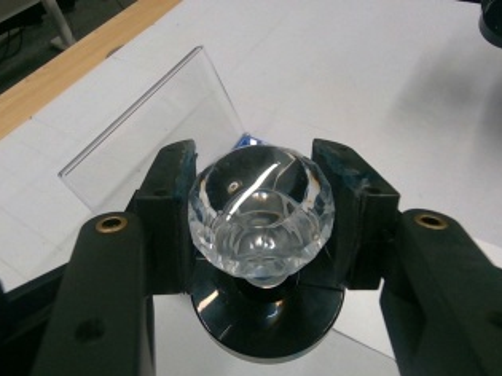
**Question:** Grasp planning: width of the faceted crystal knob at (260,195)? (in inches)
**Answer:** About 1.6 inches across.

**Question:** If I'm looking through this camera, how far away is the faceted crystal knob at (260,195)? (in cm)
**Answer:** 9.7 centimeters or so.

